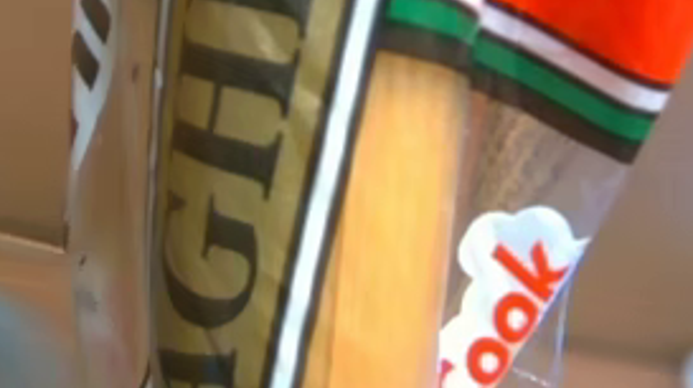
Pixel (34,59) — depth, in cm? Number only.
61.3

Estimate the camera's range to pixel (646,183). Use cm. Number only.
60.7

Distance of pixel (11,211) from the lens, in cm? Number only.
74.4

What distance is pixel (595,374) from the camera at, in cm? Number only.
72.4

